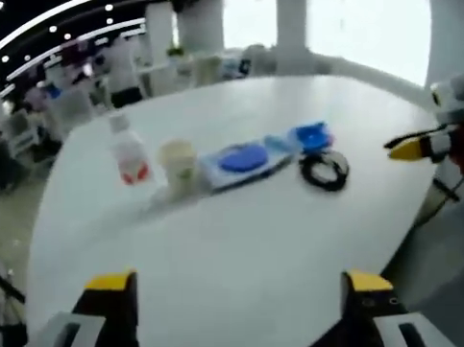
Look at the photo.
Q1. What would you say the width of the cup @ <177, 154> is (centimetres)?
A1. 5.6

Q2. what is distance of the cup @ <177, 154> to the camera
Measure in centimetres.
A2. 33.0

